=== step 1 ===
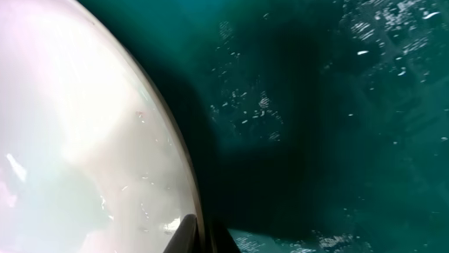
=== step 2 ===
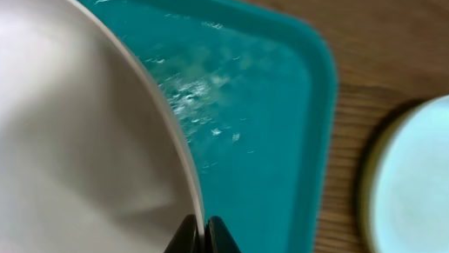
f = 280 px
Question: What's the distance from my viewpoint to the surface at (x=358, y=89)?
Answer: 26.1 cm

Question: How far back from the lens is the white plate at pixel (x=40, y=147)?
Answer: 11.8 cm

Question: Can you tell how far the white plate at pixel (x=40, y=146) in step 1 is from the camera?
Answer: 11.4 cm

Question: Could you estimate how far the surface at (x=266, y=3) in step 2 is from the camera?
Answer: 22.9 cm

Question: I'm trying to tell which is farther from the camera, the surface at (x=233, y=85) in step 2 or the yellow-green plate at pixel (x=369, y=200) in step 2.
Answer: the yellow-green plate at pixel (x=369, y=200) in step 2

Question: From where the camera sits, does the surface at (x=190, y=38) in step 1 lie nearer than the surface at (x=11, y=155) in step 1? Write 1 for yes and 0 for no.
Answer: 1

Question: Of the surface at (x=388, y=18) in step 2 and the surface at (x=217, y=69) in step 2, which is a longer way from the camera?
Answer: the surface at (x=388, y=18) in step 2

